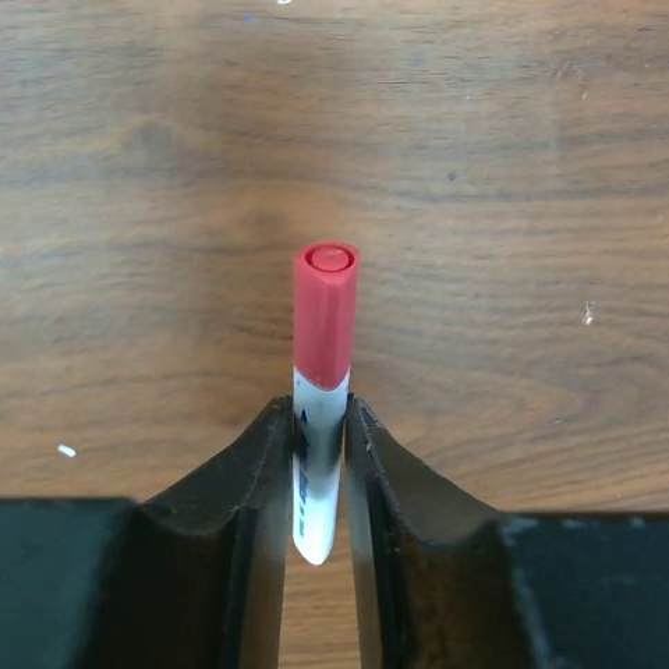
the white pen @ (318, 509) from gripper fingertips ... 3 centimetres
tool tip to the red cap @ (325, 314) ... 5 centimetres
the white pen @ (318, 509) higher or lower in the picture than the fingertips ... lower
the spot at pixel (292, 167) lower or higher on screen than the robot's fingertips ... higher
